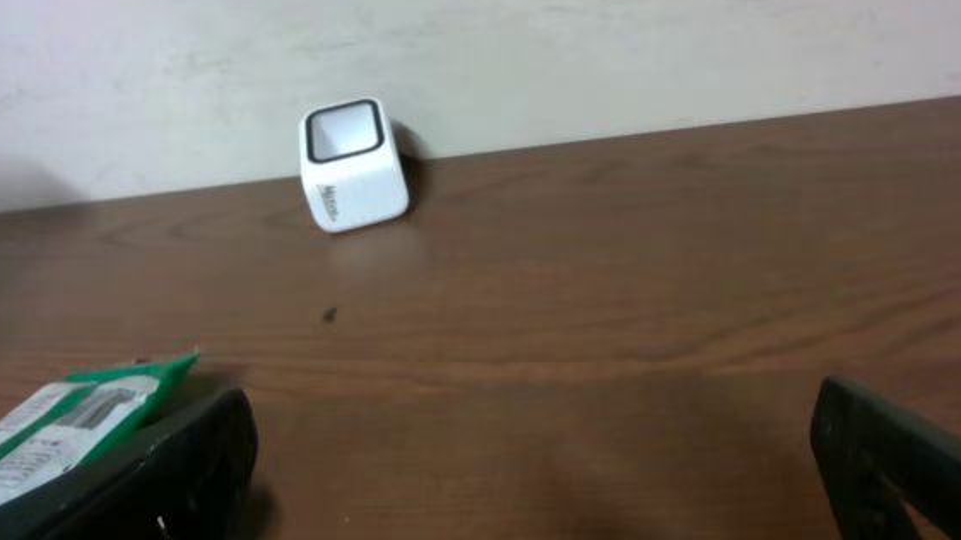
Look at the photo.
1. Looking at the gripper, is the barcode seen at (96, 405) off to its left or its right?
Left
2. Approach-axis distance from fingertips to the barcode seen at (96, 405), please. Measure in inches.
6.4 in
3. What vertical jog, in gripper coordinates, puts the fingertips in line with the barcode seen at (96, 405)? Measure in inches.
Down 5.7 in
